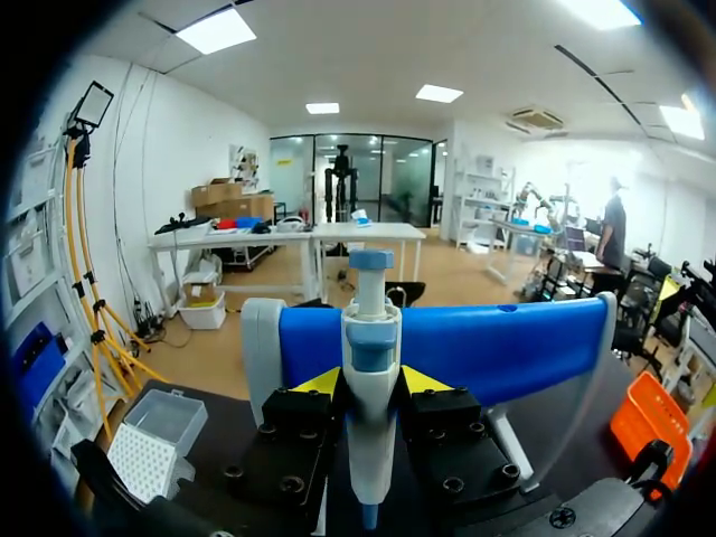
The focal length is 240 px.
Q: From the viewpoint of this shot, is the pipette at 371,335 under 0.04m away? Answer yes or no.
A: no
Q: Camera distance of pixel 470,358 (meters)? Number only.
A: 0.12
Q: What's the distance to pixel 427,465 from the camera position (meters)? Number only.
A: 0.06
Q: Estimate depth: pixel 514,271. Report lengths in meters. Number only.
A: 3.22
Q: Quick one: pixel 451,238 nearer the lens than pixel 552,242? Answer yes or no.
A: no
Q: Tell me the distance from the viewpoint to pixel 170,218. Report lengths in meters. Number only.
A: 1.50
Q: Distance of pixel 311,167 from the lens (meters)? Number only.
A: 5.06
